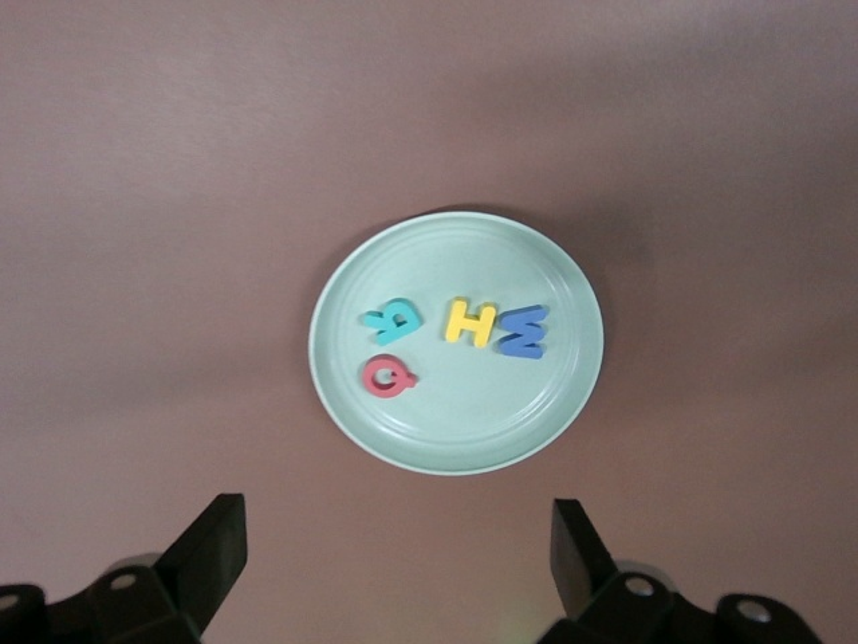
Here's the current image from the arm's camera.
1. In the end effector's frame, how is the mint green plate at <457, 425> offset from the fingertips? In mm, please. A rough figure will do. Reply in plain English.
Shift 29 mm right, 34 mm down and 235 mm forward.
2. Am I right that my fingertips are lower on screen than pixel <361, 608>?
No.
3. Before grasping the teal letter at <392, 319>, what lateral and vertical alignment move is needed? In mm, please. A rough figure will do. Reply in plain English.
Move 18 mm left and 50 mm up.
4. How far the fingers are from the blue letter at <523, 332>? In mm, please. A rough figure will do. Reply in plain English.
223 mm.
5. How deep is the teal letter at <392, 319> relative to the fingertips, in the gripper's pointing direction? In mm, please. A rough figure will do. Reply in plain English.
That'd be 199 mm.
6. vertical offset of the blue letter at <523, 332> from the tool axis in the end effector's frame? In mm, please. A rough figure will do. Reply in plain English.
The gripper's vertical error to the blue letter at <523, 332>, expressed in its own frame, is 41 mm up.
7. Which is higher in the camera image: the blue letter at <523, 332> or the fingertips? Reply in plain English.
In the camera image, the blue letter at <523, 332> appears higher than the fingertips.
